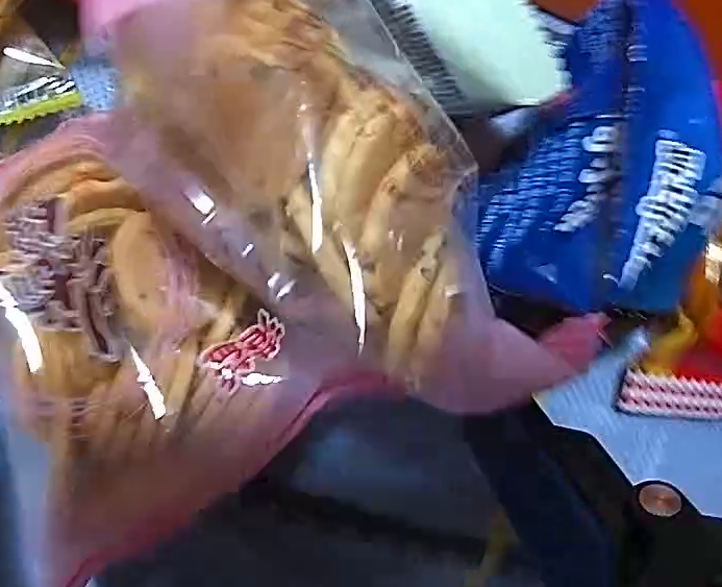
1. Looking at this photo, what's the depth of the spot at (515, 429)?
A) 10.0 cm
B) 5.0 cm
A) 10.0 cm
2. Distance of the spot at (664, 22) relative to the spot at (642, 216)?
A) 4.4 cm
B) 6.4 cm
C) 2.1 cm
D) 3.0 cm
A) 4.4 cm
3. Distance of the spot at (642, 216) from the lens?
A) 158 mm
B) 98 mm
B) 98 mm
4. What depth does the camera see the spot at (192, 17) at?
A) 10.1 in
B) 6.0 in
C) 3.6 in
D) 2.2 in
C) 3.6 in
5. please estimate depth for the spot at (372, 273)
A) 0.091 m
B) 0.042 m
A) 0.091 m
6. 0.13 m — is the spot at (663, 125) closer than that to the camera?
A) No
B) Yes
B) Yes
